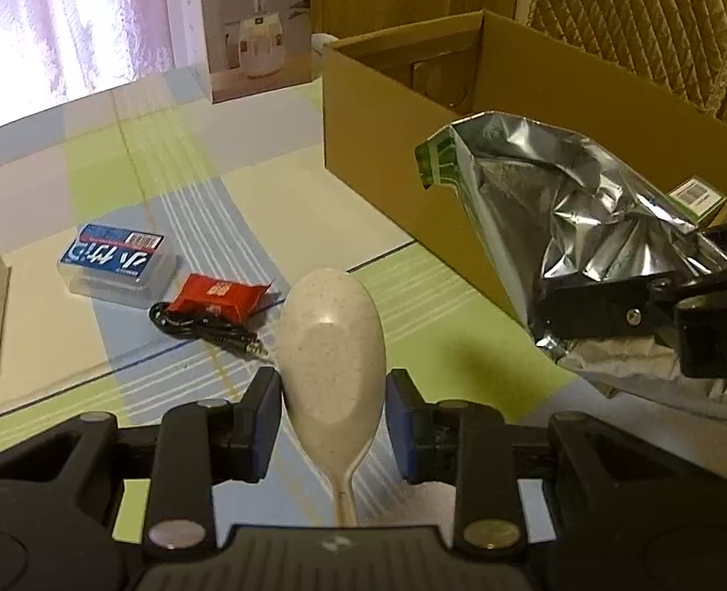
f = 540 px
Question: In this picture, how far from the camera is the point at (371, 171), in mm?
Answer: 454 mm

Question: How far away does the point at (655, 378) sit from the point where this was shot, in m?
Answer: 0.151 m

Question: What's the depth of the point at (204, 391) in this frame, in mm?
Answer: 338 mm

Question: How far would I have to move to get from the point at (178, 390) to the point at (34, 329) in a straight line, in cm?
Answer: 13.8 cm

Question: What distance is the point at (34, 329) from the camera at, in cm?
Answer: 36.0 cm

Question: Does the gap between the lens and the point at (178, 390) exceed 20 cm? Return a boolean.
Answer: true

